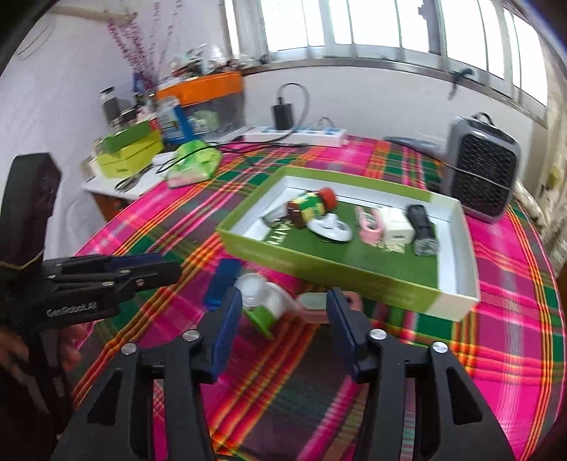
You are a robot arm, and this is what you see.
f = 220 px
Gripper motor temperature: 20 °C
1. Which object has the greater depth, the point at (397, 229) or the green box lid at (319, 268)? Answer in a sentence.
The point at (397, 229) lies farther out.
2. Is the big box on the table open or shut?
It is open, with several small items visible inside.
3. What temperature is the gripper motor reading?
The gripper motor is reading 20 °C.
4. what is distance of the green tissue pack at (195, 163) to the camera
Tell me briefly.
Roughly 35.8 centimetres from the viewpoint.
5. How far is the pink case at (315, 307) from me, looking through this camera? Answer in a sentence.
I'd estimate 14.7 centimetres.
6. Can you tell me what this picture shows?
A table with a bright striped plaid cloth holds an open green and white box of small items, with other objects around it, black gripper fingers in front and windows behind.
